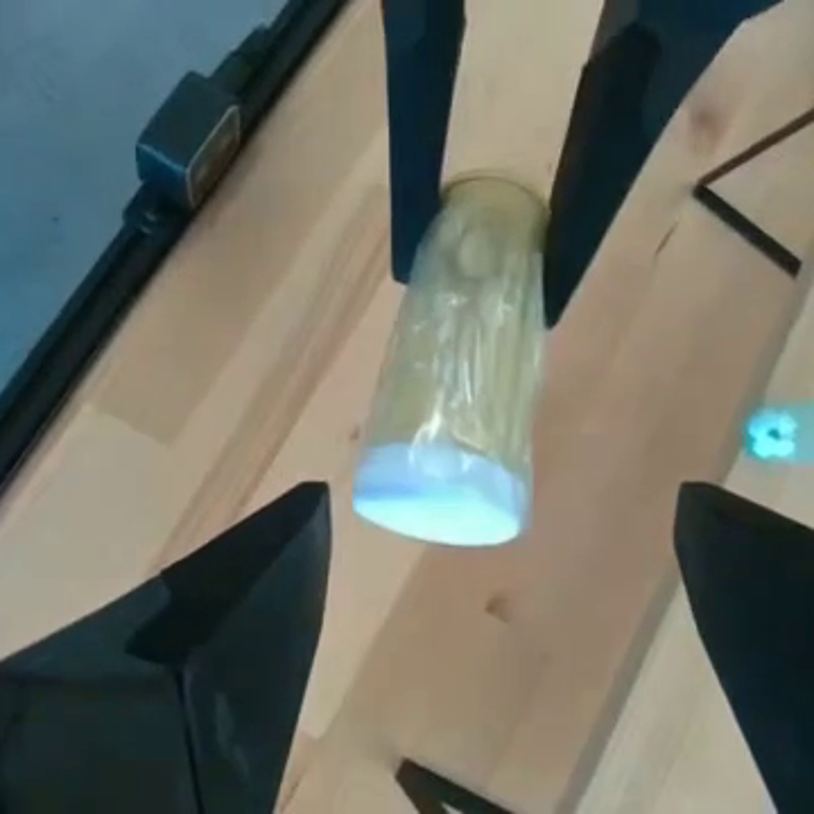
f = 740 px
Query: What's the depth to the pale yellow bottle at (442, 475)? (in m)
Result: Looks like 0.102 metres.
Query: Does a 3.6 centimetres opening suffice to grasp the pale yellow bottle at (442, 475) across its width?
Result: yes
